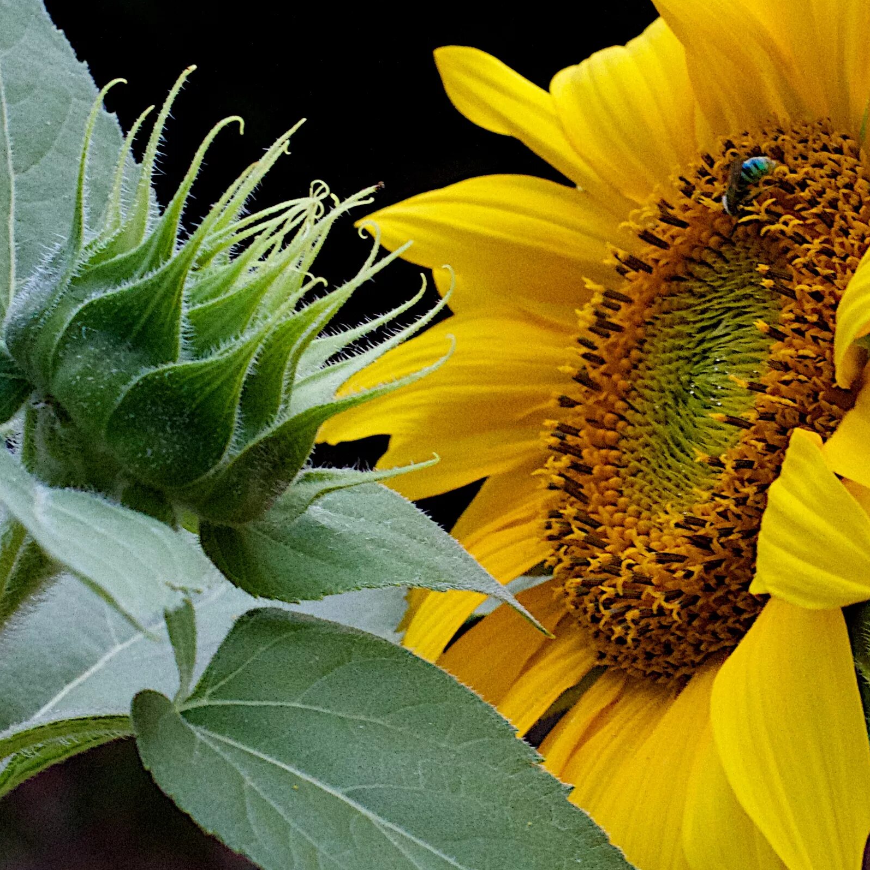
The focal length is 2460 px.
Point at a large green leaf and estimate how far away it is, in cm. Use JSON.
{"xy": [355, 757], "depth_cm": 30.6}
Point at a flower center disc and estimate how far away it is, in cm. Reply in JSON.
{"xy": [700, 391], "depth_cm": 40.2}
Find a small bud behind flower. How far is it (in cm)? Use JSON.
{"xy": [179, 345], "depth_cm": 30.4}
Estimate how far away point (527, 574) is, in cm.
41.7
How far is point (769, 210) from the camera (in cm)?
39.6
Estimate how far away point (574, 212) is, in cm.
43.4
